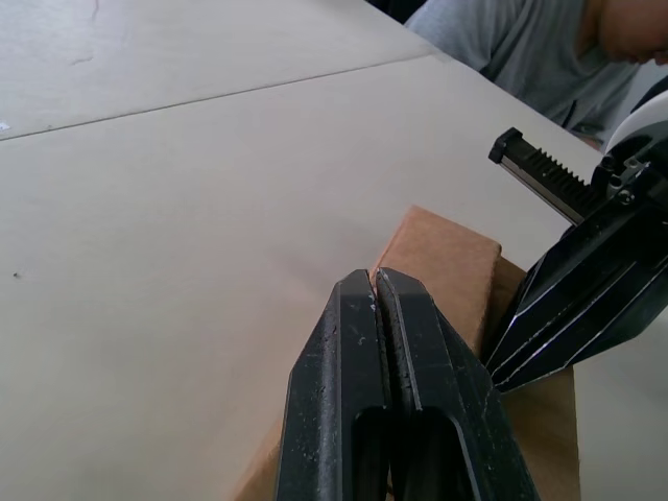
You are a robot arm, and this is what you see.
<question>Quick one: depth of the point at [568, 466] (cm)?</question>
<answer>About 9.9 centimetres from the camera.</answer>
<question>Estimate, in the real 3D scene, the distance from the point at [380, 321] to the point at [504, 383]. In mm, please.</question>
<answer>About 47 millimetres, straight-line.</answer>
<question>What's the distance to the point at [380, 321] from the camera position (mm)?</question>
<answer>I'd say 73 millimetres.</answer>
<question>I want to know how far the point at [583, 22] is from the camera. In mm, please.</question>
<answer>It's 710 millimetres away.</answer>
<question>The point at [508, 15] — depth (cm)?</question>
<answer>Roughly 66.3 centimetres from the viewpoint.</answer>
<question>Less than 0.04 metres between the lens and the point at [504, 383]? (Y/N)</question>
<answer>N.</answer>
